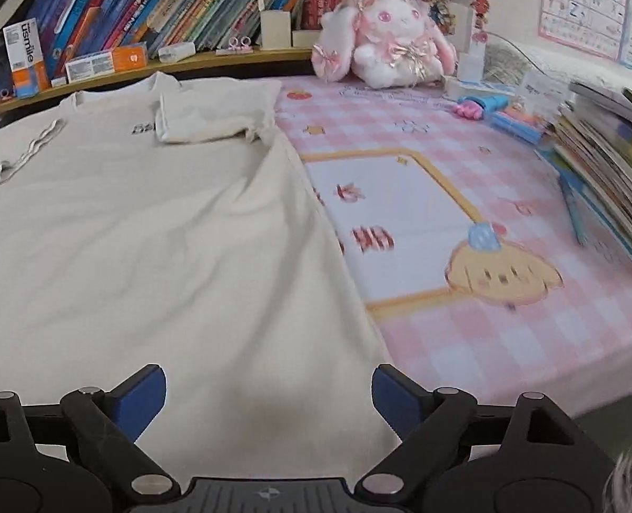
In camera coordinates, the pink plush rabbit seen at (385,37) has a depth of 54.4 centimeters.
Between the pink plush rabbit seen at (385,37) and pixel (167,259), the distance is 49.4 centimeters.
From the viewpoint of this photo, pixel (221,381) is 19.3 centimeters away.
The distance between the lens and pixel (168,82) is 56.0 centimeters.
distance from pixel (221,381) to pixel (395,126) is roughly 38.5 centimeters
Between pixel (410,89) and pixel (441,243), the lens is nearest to pixel (441,243).
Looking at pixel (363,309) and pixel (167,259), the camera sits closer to pixel (363,309).
